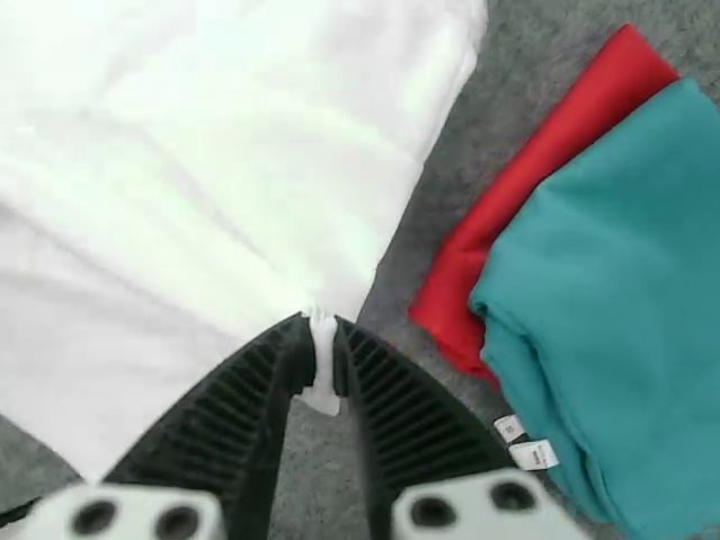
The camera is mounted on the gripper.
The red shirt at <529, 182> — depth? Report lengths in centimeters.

Somewhere near 21.3 centimeters.

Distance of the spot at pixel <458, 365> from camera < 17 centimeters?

No

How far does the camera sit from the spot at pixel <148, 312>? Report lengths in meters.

Around 0.191 meters.

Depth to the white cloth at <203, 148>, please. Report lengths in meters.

0.184 meters.

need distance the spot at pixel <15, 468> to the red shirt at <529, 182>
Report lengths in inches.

That's roughly 10.1 inches.

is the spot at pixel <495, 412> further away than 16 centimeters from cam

Yes

